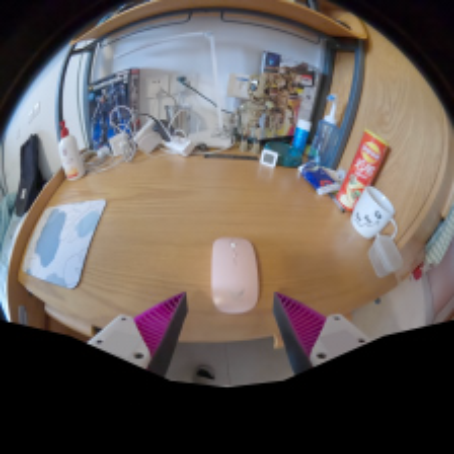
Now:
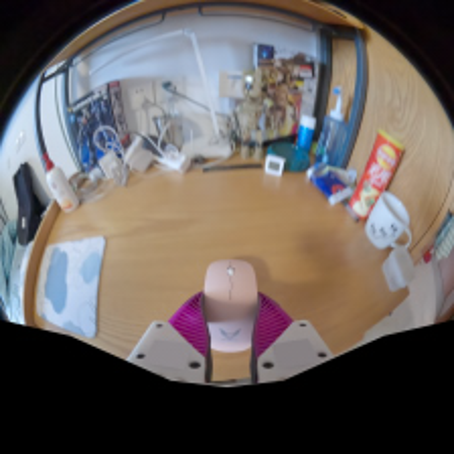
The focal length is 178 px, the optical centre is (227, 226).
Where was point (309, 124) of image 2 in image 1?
[304, 127]
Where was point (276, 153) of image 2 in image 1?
[272, 148]
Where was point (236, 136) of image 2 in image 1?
[237, 132]
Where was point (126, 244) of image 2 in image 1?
[126, 206]
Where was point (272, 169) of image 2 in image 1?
[267, 161]
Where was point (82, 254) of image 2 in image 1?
[80, 213]
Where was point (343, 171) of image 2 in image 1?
[333, 171]
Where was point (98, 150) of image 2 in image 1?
[110, 129]
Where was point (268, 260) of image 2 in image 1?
[256, 229]
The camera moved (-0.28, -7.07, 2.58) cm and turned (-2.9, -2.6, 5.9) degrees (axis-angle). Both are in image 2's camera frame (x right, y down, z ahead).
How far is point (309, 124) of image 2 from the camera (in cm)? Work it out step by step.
Same point in image 1: (304, 127)
Lens distortion: too large to triangulate
Estimated depth ≈ 41.8 cm
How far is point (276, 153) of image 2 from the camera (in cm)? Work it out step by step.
Same point in image 1: (272, 148)
Lens distortion: too large to triangulate
Estimated depth ≈ 44.1 cm
